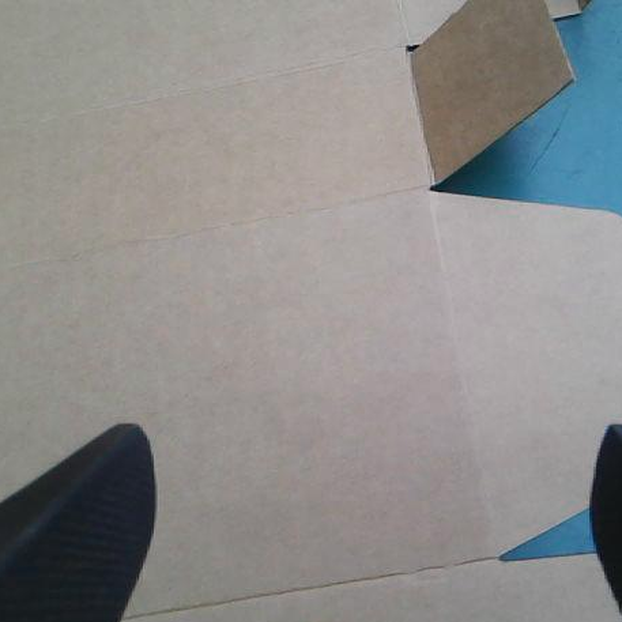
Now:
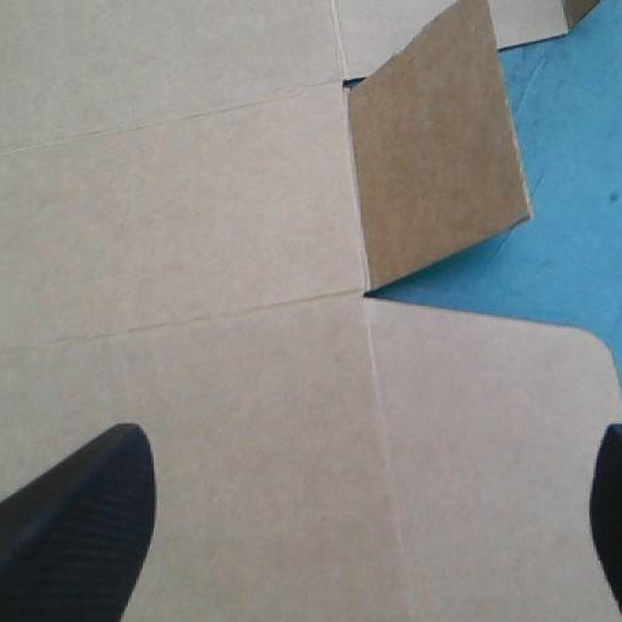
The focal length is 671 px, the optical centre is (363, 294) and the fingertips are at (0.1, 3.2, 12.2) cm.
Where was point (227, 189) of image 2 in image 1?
[314, 122]
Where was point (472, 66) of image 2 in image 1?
out of view
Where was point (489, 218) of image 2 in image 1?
[540, 92]
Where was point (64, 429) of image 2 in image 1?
[171, 304]
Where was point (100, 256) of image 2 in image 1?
[207, 172]
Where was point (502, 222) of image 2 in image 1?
[551, 91]
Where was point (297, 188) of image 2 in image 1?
[371, 119]
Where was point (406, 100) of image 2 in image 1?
[463, 40]
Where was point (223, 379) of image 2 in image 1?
[311, 258]
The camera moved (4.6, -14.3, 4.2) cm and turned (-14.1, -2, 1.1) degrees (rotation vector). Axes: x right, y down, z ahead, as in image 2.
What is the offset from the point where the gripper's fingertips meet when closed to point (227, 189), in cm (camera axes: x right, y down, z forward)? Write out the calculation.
Match in image 1: (314, 122)
Lens distortion: small
Corrected for the turn = (314, 122) rotated by (14.1, 2, -1.1) degrees = (329, -68)
Shift in y = -68 - 189 = -257 px
Pixels from centre = -68 - 294 = -362 px
Depth = (focal length × move down - pixels from centre × move ahead) / shift = (671 × (-14.3) - (-362) × 4.2) / (-257) = (-9595.3 - (-1520.4)) / (-257) = -8074.9 / (-257) = 31.4 cm
Right of the camera = (x - centre x) × depth / focal length = (227 - 363) × 31.4 / 671 = -6.4 cm
Down from the camera = (y - centre y) × depth / focal length = (189 - 294) × 31.4 / 671 = -4.9 cm
From the fingertips = (right, down, depth) - fingertips = (-6.4, -4.9, 31.4) - (0.1, 3.2, 12.2) = (-6.5, -8.1, 19.2) cm
Would the fingertips close on that exact spot? no
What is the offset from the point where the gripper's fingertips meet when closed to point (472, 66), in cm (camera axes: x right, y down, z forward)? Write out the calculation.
Match in image 1: out of view, so can't triangulate
Estimated depth ≈ 24.3 cm
Right of the camera = (x - centre x) × depth / focal length = (472 - 363) × 24.3 / 671 = 3.9 cm
Down from the camera = (y - centre y) × depth / focal length = (66 - 294) × 24.3 / 671 = -8.3 cm
From the fingertips = (right, down, depth) - fingertips = (3.9, -8.3, 24.3) - (0.1, 3.2, 12.2) = (3.8, -11.5, 12.1) cm
Would the fingertips close on that exact spot? no
